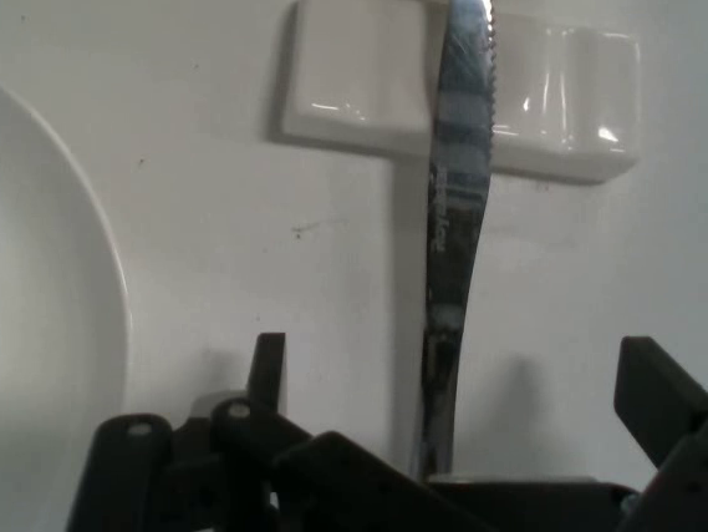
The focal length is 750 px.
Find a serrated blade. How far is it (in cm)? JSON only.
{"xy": [465, 86], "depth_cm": 20.9}
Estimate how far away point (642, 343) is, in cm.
16.3
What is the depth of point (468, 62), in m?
0.209
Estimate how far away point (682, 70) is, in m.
0.242
